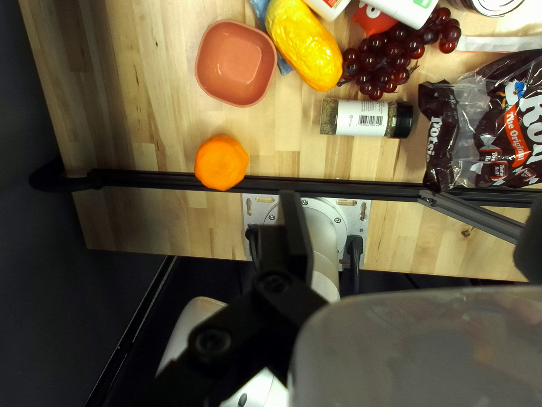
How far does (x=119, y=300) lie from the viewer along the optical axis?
2.824ft

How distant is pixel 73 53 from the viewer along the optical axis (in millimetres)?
526

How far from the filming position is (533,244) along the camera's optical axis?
5.76 inches

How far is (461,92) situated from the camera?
45.7 cm

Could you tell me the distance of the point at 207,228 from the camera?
640 mm

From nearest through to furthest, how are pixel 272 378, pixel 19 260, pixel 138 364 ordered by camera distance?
1. pixel 272 378
2. pixel 19 260
3. pixel 138 364

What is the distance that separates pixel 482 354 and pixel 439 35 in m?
0.456

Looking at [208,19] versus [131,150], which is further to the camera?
[131,150]

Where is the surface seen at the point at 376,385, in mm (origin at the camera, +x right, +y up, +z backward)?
(17, -29, -64)

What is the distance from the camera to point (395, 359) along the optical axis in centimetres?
6.7

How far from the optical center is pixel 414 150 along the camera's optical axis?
0.539m

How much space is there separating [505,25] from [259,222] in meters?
0.391

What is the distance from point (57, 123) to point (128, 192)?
0.144 metres

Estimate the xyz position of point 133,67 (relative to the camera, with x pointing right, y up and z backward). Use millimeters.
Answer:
(-185, 182, -526)

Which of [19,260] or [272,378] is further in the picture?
[19,260]

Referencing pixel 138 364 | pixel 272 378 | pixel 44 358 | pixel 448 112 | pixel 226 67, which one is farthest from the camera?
pixel 138 364

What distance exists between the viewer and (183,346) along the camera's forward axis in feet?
1.111

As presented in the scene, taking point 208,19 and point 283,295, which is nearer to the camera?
point 283,295

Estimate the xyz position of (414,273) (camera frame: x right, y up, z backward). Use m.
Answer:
(0.226, -0.111, -0.644)

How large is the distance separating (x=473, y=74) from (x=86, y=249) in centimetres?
67.1

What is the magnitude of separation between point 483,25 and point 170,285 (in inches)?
34.15

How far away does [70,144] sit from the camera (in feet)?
1.948

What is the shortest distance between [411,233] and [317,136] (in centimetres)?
20.5
